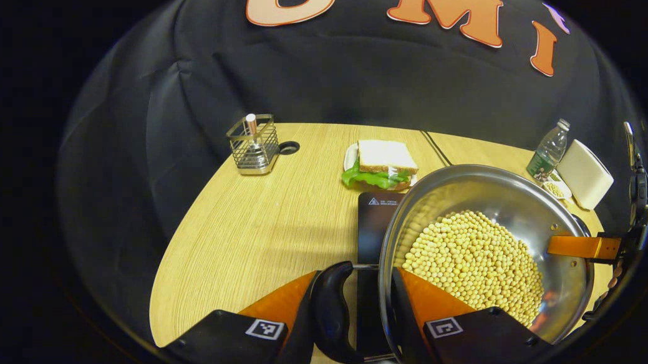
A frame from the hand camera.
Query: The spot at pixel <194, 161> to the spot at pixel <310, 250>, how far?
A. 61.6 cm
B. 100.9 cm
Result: A. 61.6 cm
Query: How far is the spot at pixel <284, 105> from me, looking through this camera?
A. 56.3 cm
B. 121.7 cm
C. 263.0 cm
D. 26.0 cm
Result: A. 56.3 cm
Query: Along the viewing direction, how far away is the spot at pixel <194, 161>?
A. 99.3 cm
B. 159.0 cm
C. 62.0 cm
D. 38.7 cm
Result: C. 62.0 cm
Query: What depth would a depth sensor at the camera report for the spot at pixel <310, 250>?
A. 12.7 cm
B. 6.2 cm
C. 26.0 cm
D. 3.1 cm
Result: C. 26.0 cm
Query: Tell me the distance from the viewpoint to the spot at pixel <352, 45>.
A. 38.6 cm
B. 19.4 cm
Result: A. 38.6 cm
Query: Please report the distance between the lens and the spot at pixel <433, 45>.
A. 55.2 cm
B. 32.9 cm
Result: B. 32.9 cm
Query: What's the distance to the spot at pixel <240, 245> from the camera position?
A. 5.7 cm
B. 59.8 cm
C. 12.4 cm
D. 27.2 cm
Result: D. 27.2 cm
